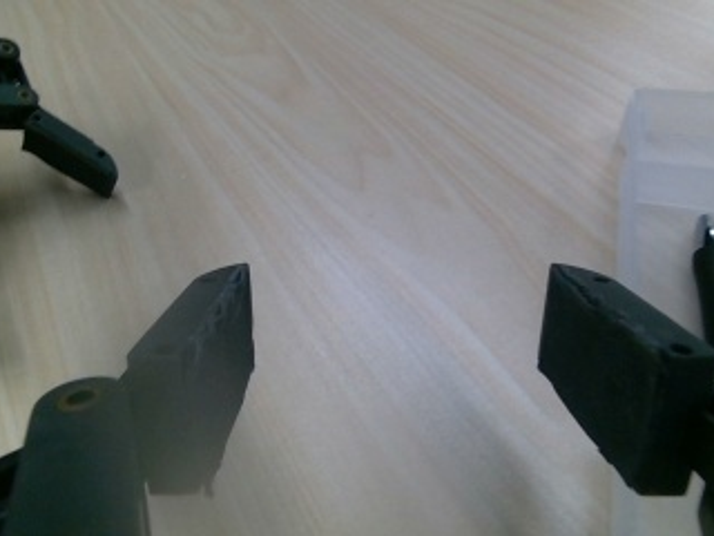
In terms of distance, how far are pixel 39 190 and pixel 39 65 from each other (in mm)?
128

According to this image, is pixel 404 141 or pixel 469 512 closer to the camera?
pixel 469 512

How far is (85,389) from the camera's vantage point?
0.066m

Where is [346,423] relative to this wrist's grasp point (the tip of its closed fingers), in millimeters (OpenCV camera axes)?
(-12, 41, 35)

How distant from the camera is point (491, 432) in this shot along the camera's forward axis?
0.140 m

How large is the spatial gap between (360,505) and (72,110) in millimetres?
263

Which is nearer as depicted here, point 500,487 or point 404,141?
point 500,487

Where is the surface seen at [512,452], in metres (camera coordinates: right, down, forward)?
(0.044, 0.052, 0.137)

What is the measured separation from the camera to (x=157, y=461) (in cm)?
6.9

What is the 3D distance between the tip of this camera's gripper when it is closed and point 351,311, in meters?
0.060

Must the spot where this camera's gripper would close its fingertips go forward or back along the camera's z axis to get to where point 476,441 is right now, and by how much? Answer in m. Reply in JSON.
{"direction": "forward", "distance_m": 0.027}

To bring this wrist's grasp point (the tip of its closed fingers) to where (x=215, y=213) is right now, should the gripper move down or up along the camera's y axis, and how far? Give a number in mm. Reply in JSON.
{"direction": "up", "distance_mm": 30}

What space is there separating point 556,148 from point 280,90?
14.2 centimetres

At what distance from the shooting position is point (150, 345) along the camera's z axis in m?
0.070

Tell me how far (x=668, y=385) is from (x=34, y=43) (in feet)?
1.327

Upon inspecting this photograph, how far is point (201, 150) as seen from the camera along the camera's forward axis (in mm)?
234

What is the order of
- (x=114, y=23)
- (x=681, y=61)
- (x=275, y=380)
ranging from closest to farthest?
(x=275, y=380) < (x=681, y=61) < (x=114, y=23)

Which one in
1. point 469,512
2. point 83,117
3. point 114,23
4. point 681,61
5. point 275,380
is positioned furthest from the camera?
point 114,23

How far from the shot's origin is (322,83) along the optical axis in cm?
25.5

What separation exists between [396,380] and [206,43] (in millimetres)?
247

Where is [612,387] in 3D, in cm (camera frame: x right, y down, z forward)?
(4.1, 1.9, 7.7)

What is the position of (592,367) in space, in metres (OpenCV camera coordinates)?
(0.040, 0.017, 0.082)

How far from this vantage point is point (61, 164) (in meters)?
0.209

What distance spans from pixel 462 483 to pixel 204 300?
92 mm

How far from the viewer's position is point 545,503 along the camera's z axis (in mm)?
128

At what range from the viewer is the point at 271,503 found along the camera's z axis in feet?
0.450
